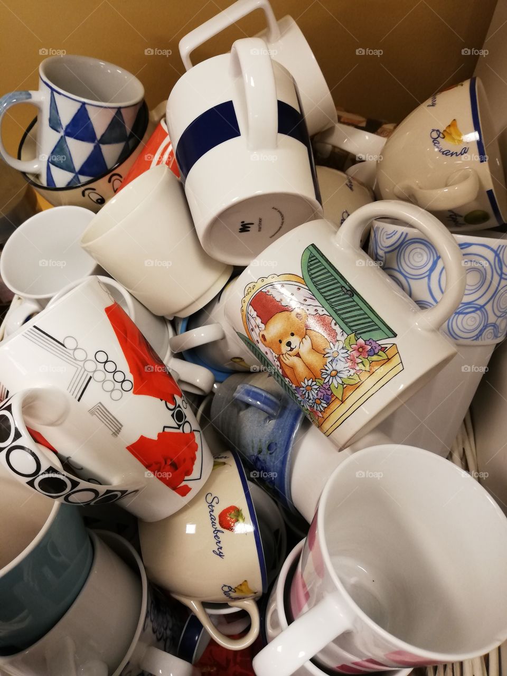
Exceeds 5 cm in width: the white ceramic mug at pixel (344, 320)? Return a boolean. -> true
